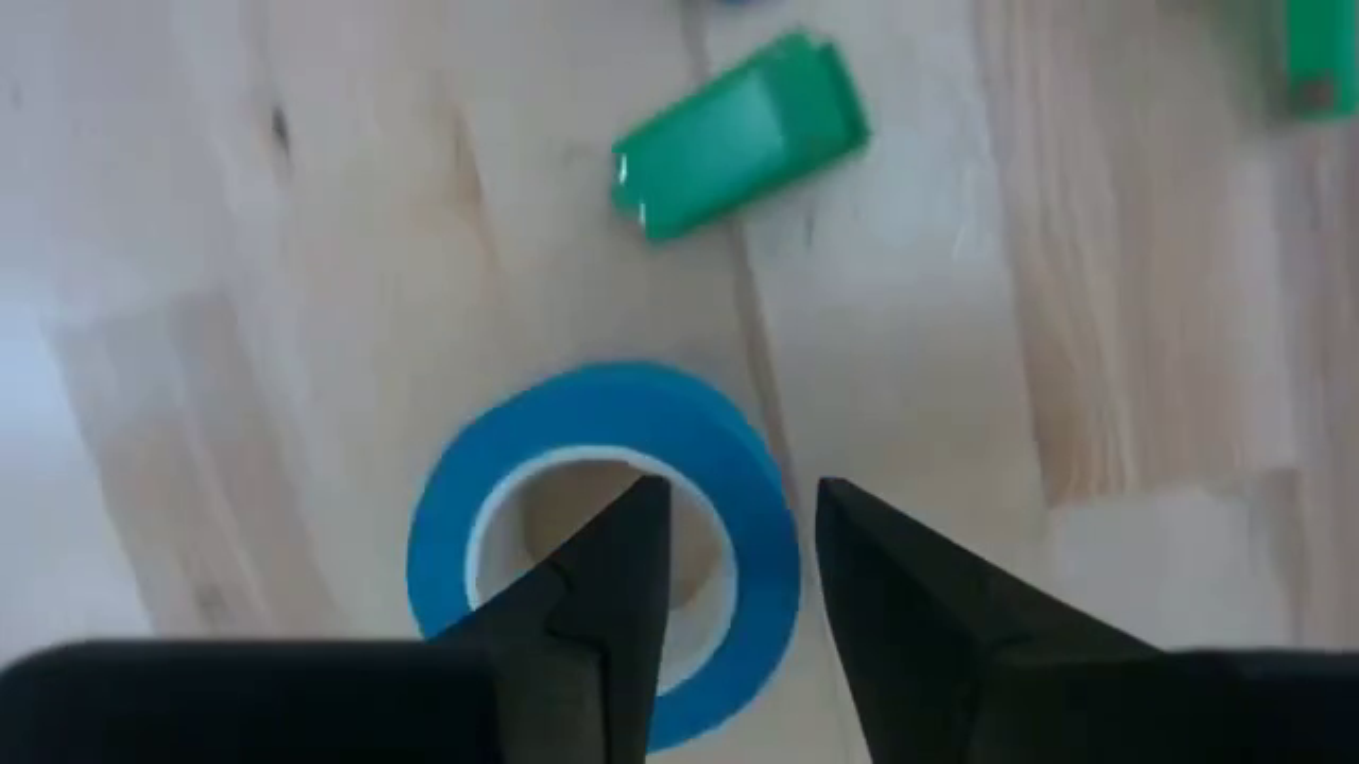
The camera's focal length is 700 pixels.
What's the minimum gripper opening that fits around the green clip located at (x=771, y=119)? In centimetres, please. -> It's about 1.7 centimetres across.
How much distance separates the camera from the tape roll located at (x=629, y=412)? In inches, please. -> I'd estimate 4.2 inches.
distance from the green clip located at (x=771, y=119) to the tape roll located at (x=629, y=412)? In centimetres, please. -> Somewhere around 4.7 centimetres.
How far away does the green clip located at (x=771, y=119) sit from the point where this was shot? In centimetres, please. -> Close to 9.6 centimetres.
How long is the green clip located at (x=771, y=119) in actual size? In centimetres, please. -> Roughly 3.9 centimetres.
